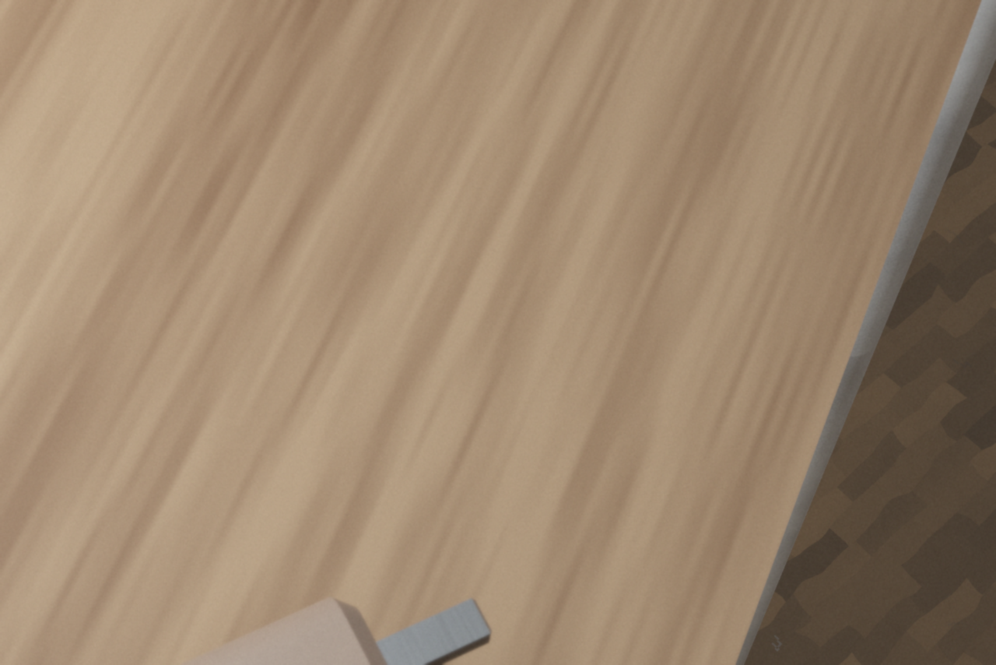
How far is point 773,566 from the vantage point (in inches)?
35.27

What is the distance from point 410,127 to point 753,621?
1.764 feet

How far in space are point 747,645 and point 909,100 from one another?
54.7 centimetres

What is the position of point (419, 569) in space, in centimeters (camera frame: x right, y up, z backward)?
(-1.2, -3.7, -39.8)

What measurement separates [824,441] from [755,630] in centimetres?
17.1

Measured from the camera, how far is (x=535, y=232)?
42.8 centimetres

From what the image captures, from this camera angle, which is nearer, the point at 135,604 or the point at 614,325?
the point at 135,604

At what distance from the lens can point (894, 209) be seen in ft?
1.425

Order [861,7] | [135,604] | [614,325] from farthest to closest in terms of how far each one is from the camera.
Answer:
[861,7], [614,325], [135,604]

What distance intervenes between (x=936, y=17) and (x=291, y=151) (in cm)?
11.8

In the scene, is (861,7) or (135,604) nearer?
(135,604)

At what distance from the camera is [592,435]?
1.349 ft

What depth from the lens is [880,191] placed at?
1.430 ft

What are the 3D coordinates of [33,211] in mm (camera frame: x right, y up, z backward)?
(-77, 20, -424)

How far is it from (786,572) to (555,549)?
66.5cm

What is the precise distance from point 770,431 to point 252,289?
8.8 cm

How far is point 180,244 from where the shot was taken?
42.3cm

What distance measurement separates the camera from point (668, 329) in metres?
0.421

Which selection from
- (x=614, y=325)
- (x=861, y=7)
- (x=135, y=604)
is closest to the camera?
(x=135, y=604)

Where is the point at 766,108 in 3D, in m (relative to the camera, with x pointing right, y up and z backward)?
(0.047, 0.039, -0.442)

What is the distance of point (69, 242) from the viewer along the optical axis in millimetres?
422

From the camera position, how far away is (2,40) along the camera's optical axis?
1.442 feet

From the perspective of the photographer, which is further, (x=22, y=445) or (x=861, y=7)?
(x=861, y=7)
